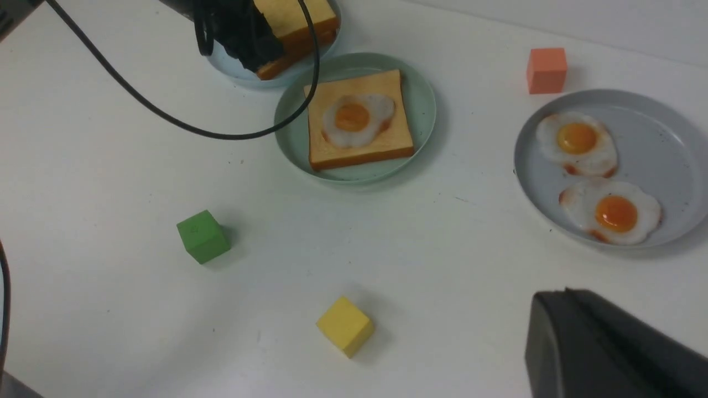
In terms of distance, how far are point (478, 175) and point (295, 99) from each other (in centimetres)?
23.9

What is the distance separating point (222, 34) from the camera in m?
0.53

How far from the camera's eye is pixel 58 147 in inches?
24.81

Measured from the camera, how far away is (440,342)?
1.490 feet

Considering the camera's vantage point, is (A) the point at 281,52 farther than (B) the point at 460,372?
Yes

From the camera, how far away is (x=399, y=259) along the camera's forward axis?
19.62 inches

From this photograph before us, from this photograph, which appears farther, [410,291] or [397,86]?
[397,86]

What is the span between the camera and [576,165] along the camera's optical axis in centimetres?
51.4

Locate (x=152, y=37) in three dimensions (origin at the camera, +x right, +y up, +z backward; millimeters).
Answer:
(-297, 239, -708)

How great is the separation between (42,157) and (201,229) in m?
0.28

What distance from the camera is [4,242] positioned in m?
0.57

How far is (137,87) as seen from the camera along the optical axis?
0.66 meters

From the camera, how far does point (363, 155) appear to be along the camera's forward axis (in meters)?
0.54

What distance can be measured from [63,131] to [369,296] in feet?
1.50

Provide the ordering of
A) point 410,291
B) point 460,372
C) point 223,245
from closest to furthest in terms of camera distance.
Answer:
1. point 460,372
2. point 410,291
3. point 223,245

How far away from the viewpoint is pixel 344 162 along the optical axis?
21.54 inches

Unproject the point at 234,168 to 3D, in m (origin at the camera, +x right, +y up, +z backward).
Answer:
(-0.150, 0.046, -0.579)

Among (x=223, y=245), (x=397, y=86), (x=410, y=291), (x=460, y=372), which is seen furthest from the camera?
(x=397, y=86)

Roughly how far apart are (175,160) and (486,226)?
1.205 ft

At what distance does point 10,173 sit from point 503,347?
0.61m

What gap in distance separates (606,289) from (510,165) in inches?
6.14

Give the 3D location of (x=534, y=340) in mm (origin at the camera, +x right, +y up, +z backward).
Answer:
(32, -25, -94)

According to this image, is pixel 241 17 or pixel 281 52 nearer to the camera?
pixel 241 17
